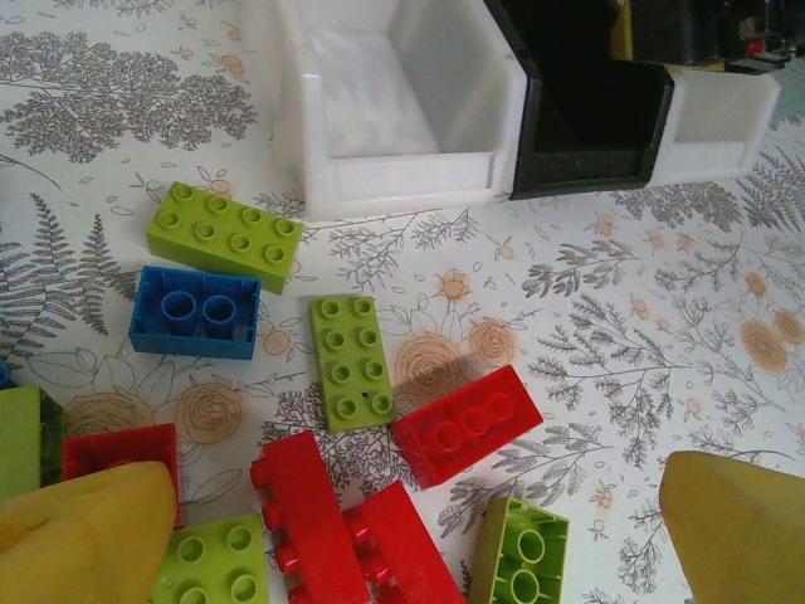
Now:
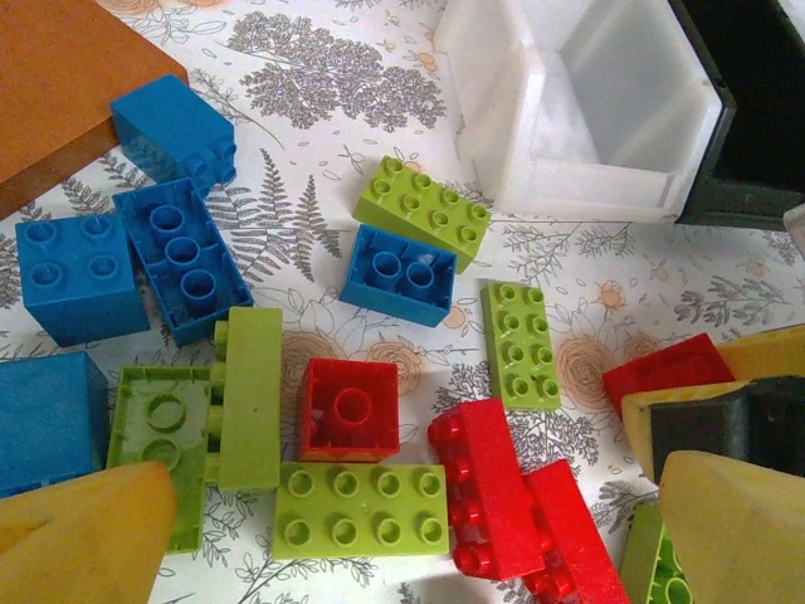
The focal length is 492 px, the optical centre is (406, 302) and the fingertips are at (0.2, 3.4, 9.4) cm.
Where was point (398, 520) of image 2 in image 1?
[204, 586]
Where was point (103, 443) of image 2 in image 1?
out of view
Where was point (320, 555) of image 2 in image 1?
out of view
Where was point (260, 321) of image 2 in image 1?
[12, 407]
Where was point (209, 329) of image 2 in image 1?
out of view
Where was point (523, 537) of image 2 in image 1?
[344, 579]
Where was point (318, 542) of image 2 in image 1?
out of view
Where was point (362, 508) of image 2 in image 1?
[163, 584]
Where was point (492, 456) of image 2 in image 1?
[305, 499]
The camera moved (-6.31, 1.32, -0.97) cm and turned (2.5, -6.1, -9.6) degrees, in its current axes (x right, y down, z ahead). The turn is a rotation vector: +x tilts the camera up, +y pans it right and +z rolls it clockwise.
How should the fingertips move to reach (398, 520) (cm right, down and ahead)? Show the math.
Match in image 1: (204, 586)
Lens distortion: small
With the camera's turn undone = (204, 586) rotated by (-2.5, 6.1, 9.6) degrees = (214, 569)
Disparity in x = 214 - 398 = -184 px
Pixels from centre = 214 - 406 = -192 px
Depth = (focal length * move right - pixels from centre * move ahead) / disparity = (492 * (-6.31) - (-192) * (-0.97)) / (-184) = (-3104.52 - 186.24) / (-184) = -3290.76 / (-184) = 17.9 cm
Right of the camera = (x - centre x) * depth / focal length = (398 - 406) * 17.9 / 492 = -0.3 cm
Down from the camera = (y - centre y) * depth / focal length = (520 - 302) * 17.9 / 492 = 7.9 cm
Offset = (right, down, depth) - fingertips = (-0.3, 7.9, 17.9) - (0.2, 3.4, 9.4) = (-0.5, 4.5, 8.5) cm
Between the fingers? no
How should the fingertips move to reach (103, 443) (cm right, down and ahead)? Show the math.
Match in image 1: out of view, so can't triangulate
Depth ~ 16.4 cm
Right of the camera = (x - centre x) * depth / focal length = (103 - 406) * 16.4 / 492 = -10.1 cm
Down from the camera = (y - centre y) * depth / focal length = (443 - 302) * 16.4 / 492 = 4.7 cm
Offset = (right, down, depth) - fingertips = (-10.1, 4.7, 16.4) - (0.2, 3.4, 9.4) = (-10.3, 1.3, 7.0) cm
Between the fingers? no
